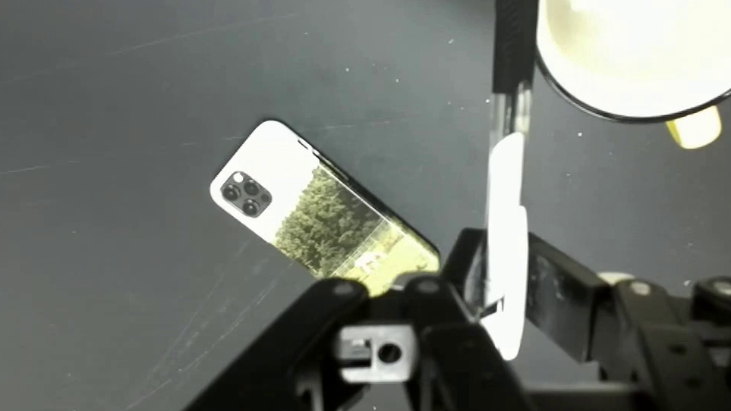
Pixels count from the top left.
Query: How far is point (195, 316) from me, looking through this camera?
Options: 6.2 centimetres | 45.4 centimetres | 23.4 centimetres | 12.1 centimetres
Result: 45.4 centimetres
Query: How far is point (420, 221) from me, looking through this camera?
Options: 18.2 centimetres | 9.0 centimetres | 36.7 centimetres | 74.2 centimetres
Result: 36.7 centimetres
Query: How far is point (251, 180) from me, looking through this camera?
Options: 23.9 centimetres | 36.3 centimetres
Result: 36.3 centimetres
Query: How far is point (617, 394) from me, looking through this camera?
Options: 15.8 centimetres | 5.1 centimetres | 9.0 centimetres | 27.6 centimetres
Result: 9.0 centimetres
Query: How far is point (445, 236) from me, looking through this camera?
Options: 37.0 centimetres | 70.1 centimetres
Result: 37.0 centimetres
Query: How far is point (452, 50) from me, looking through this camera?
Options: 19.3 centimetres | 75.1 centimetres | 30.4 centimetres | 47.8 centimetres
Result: 30.4 centimetres
